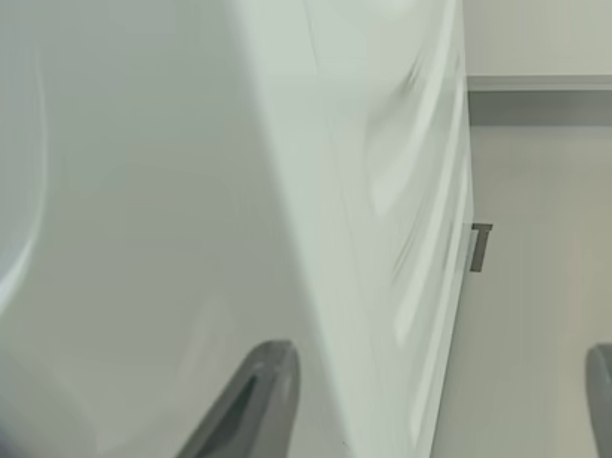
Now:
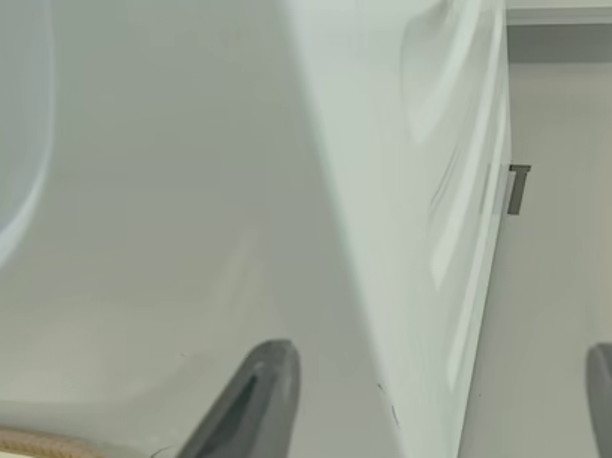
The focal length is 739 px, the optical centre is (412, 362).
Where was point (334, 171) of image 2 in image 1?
[303, 249]
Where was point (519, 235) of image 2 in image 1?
[483, 291]
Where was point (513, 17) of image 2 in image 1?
[475, 83]
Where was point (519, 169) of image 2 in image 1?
[482, 228]
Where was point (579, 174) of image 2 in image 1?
[539, 233]
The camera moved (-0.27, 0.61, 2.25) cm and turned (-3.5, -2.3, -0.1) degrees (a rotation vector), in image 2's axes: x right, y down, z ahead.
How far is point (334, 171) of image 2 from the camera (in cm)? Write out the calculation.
Match in image 1: (303, 249)
Lens distortion: small
Without the rotation = (303, 249) rotated by (3.5, 2.3, 0.1) degrees = (332, 203)
Disparity in y = 203 − 171 = 32 px
Pixels from centre = 203 − 362 = -159 px
Depth = (focal length × move down − pixels from centre × move ahead) / disparity = (739 × 0.61 − (-159) × 2.25) / 32 = (450.79 − (-357.75)) / 32 = 808.54 / 32 = 25.3 cm
